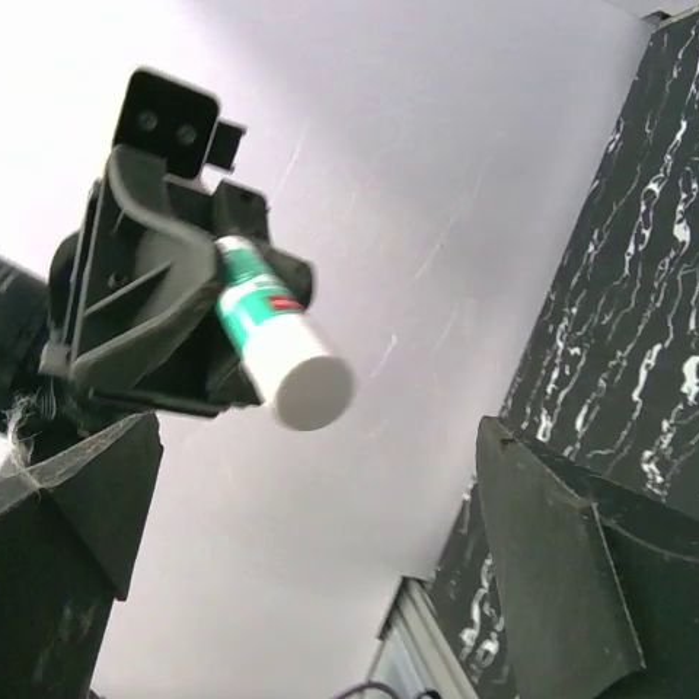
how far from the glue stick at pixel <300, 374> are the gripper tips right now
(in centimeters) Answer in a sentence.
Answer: From the fingertips, the distance to the glue stick at pixel <300, 374> comes to 2.2 cm.
